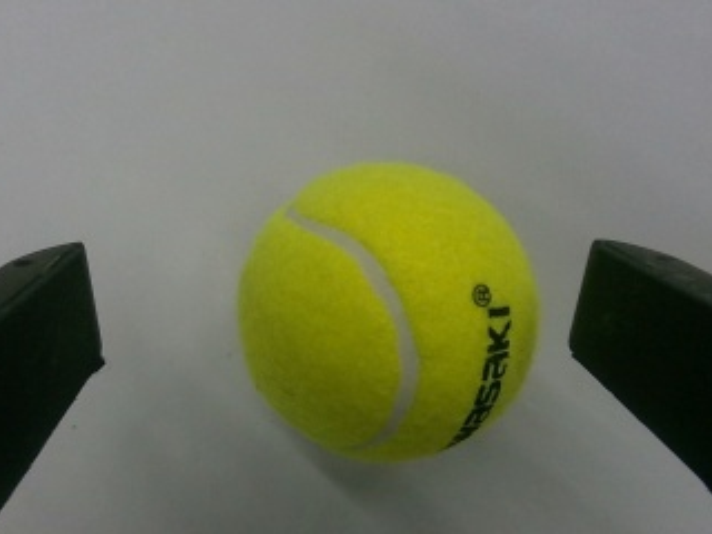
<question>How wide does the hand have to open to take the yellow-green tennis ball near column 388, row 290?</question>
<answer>To fit around the yellow-green tennis ball near column 388, row 290, the fingers should spread 0.060 m.</answer>
